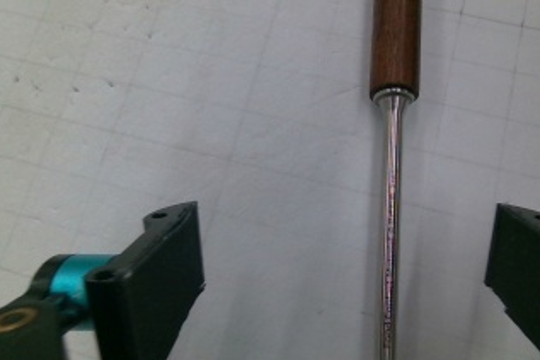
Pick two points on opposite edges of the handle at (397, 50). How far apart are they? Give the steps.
True size ~ 1.6 cm
Edge pixels: (372, 50), (419, 50)
Size in the image = 419 - 372 = 47 px
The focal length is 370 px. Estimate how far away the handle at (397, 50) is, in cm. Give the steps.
Depth = focal length * true size / size in the image = 370 * 1.6 / 47 = 12.6 cm
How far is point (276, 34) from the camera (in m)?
0.145
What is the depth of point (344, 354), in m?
0.121
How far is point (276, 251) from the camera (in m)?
0.128
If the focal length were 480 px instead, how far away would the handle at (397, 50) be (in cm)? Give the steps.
Depth = focal length * true size / size in the image = 480 * 1.6 / 47 = 16.3 cm
